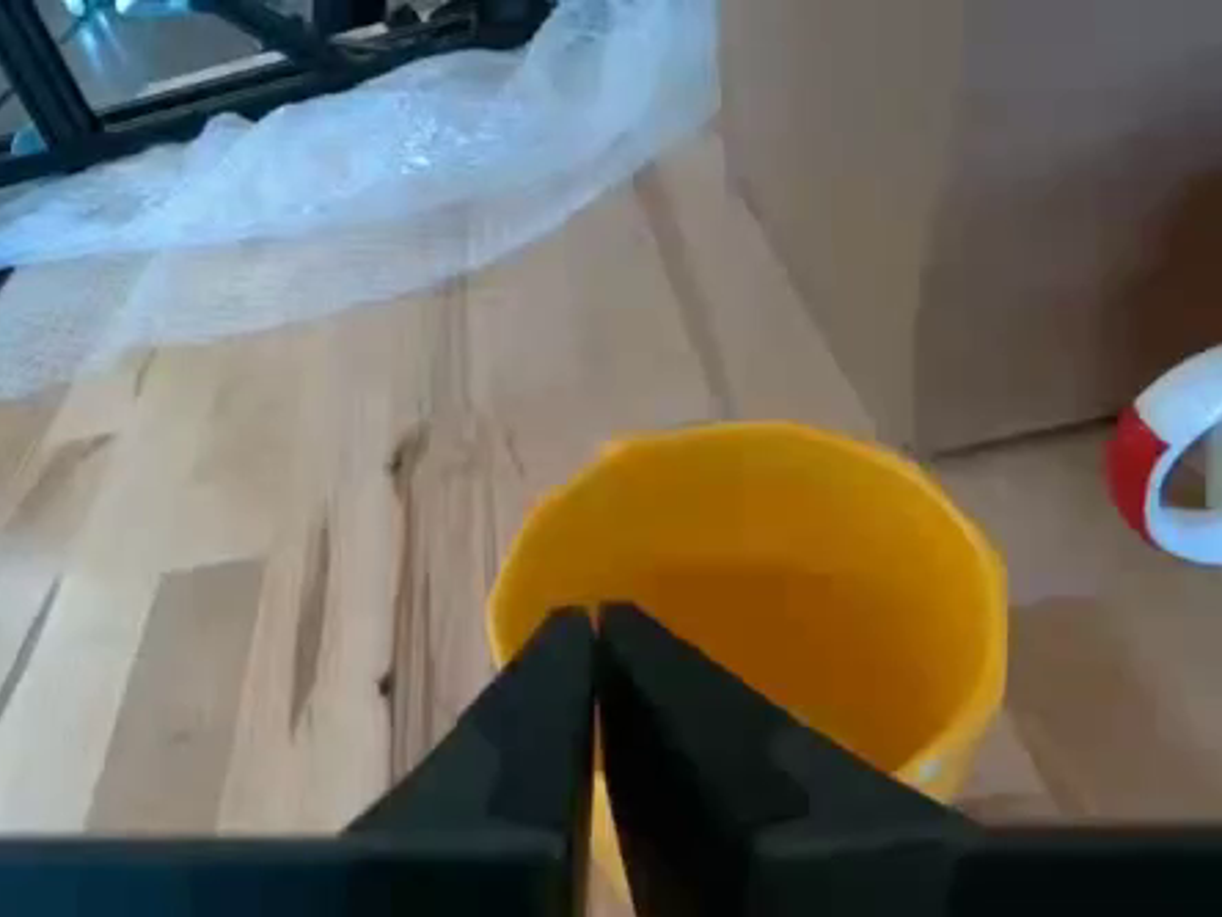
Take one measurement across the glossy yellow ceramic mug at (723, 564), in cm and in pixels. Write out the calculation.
Real size ~ 8.6 cm
Endpoints: (538, 507), (1003, 652)
Size in pixels = sqrt((1003 - 538)**2 + (652 - 507)**2) = 487 px
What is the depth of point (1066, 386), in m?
0.284
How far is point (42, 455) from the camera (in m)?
0.433
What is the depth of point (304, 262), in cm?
51.9
